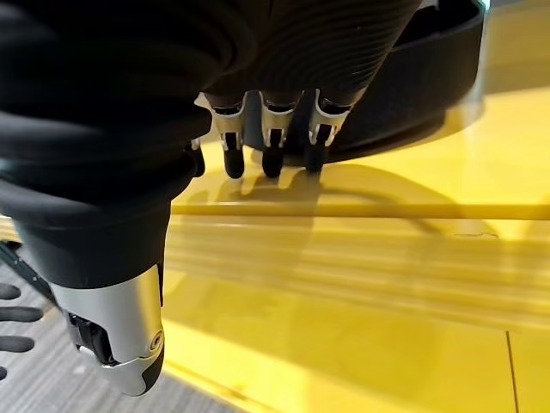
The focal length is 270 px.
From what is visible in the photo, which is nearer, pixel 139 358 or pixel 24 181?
pixel 24 181

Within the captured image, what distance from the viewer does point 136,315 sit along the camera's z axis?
0.07 m

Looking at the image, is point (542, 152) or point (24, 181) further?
point (542, 152)

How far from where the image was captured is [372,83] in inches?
5.02

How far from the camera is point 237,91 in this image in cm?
8.8

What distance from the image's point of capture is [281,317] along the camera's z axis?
0.44 metres

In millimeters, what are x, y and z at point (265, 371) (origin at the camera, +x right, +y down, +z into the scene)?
(4, 213, 383)

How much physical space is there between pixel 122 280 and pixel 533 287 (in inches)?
4.88

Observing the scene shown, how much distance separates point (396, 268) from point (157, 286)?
85 mm

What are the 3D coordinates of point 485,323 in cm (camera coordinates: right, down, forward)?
(7.7, 3.6, 9.4)

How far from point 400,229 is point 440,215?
15mm

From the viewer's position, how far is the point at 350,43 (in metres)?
0.07

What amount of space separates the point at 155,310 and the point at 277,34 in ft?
0.27

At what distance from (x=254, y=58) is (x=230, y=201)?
0.266 ft

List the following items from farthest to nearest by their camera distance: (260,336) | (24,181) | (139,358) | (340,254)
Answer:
(260,336) → (340,254) → (139,358) → (24,181)

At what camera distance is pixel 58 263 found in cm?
6.2

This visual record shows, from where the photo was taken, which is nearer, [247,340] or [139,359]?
[139,359]

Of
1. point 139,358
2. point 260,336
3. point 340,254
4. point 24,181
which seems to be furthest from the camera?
point 260,336

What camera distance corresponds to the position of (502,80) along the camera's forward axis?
151 millimetres

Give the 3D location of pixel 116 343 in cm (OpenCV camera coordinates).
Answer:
(-4.1, 3.5, 7.7)

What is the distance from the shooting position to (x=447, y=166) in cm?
11.6

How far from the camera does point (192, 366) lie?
43.5 centimetres

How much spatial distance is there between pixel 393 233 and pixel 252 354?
371 millimetres
